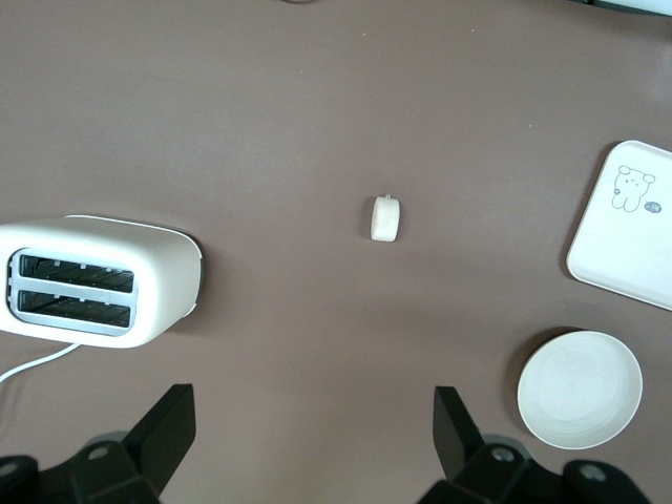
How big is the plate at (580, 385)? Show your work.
Actual span ≈ 20.1 cm
Opposite edges: (518, 390), (642, 390)
Span in the image = 642 - 518 = 124 px
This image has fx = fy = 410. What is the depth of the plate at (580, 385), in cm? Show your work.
Distance = focal length · actual span / span in the image = 410 · 20.1 / 124 = 66.5 cm
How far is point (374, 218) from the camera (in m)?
0.592
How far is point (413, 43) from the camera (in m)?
0.582
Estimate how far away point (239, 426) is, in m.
0.657
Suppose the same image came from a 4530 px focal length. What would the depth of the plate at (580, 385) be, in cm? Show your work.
Distance = focal length · actual span / span in the image = 4530 · 20.1 / 124 = 734.3 cm
